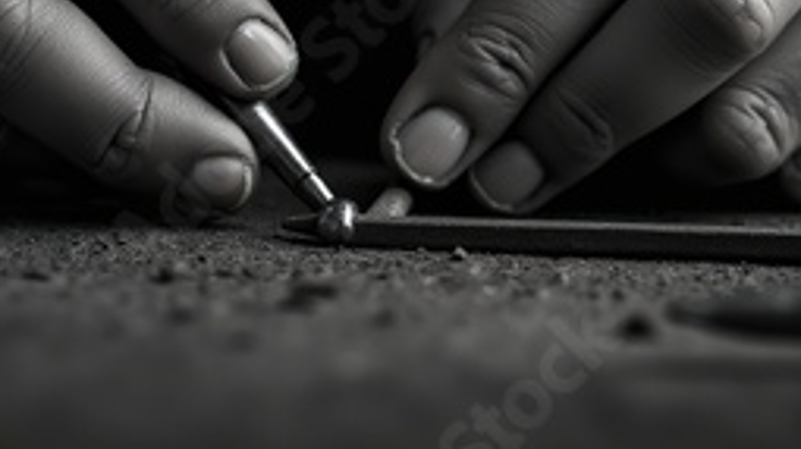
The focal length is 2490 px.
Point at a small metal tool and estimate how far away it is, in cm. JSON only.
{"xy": [293, 167], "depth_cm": 40.5}
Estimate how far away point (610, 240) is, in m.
0.38
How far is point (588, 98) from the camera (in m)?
0.41
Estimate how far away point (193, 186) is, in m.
0.40
